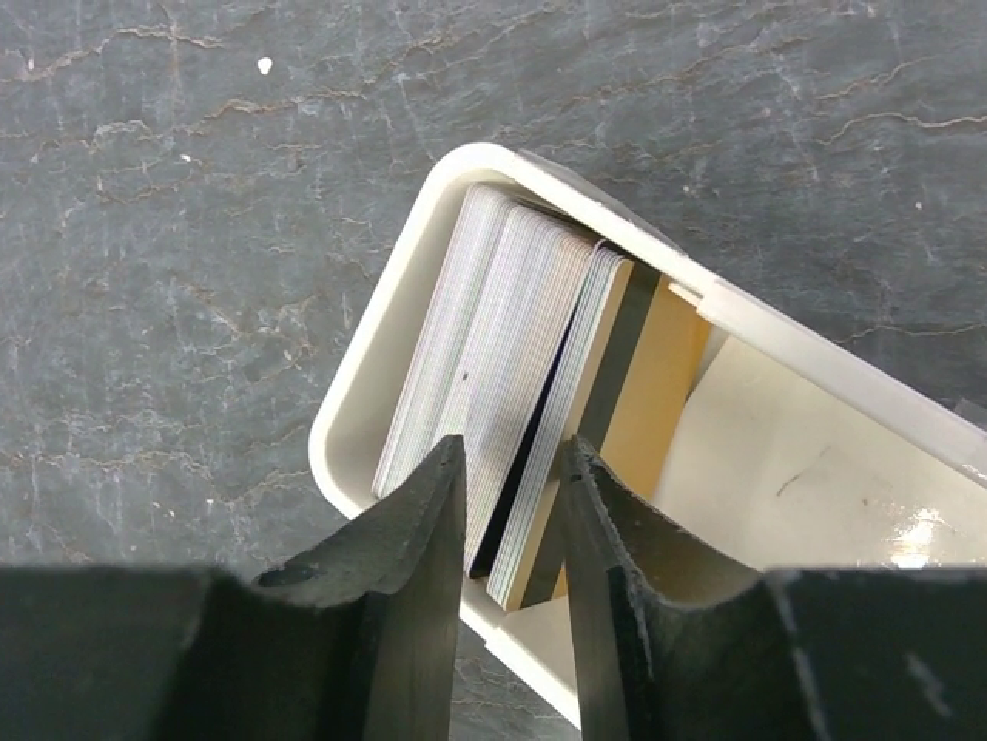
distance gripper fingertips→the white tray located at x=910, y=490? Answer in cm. 10.2
